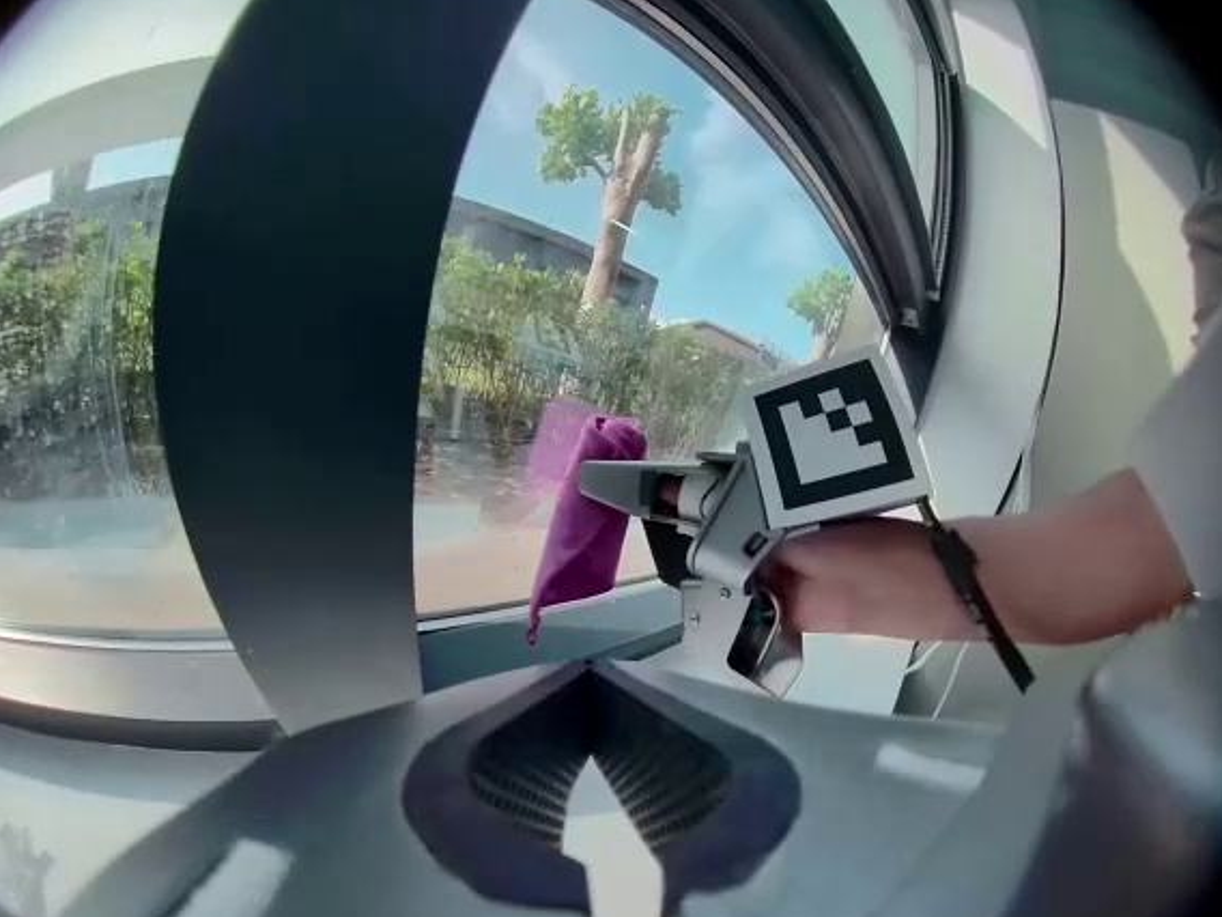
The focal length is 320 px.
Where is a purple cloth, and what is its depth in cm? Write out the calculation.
Location: (577, 567)
Edge pixels: (549, 523), (622, 542)
Apparent span = √((622 − 549)² + (542 − 523)²) = 75 px
Actual span ≈ 5.3 cm
Distance = focal length × actual span / apparent span = 320 × 5.3 / 75 = 22.6 cm
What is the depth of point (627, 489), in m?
0.181
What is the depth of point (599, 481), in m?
0.198
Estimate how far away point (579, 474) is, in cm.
21.8
